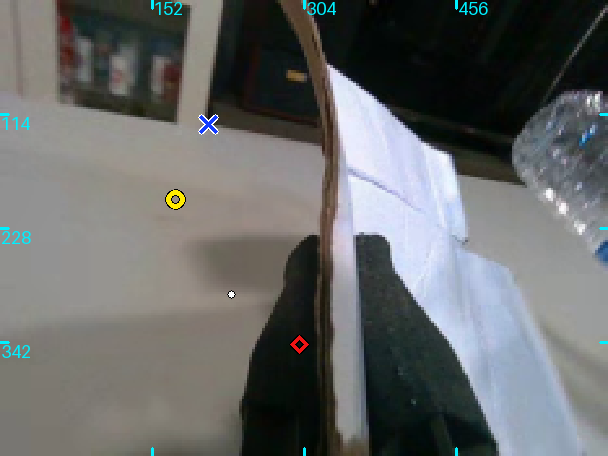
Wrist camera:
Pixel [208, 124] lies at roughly eighty-nine centimetres from the camera.
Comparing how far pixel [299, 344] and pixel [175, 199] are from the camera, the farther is pixel [175, 199].
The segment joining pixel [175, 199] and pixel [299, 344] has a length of twenty-five centimetres.
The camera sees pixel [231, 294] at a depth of twenty-two centimetres.
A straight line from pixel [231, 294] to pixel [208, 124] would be seventy-five centimetres long.
